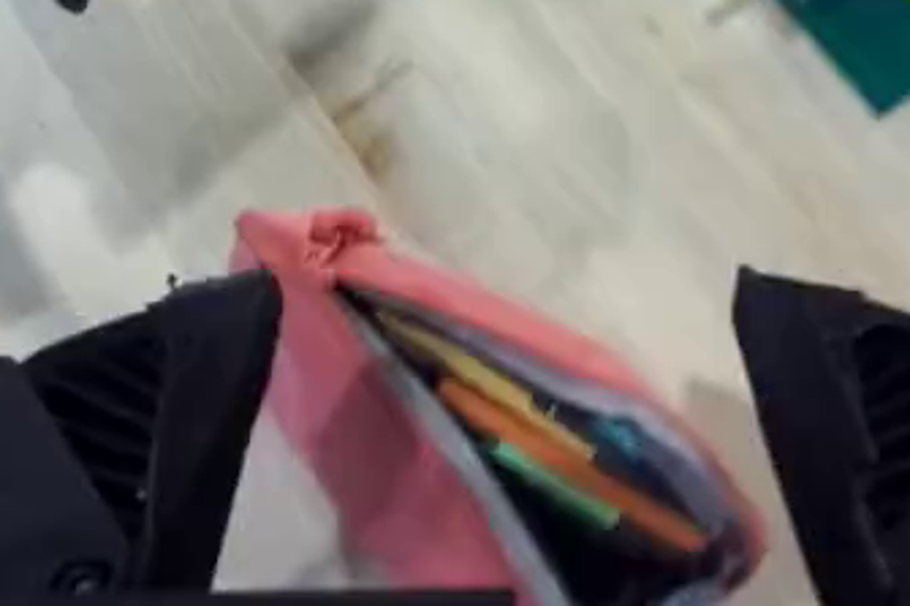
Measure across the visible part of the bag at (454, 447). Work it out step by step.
Physical size ≈ 11.1 cm
Edges: (362, 555), (560, 326)
Size in the image = √((560 - 362)² + (555 - 326)²) = 303 px
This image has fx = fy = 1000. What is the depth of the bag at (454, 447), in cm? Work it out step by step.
Depth = focal length × physical size / size in the image = 1000 × 11.1 / 303 = 36.6 cm
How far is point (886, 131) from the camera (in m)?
0.443
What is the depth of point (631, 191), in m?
0.437
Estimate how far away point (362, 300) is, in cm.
33.9
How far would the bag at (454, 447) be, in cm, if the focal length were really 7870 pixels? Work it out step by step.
Depth = focal length × physical size / size in the image = 7870 × 11.1 / 303 = 288.3 cm
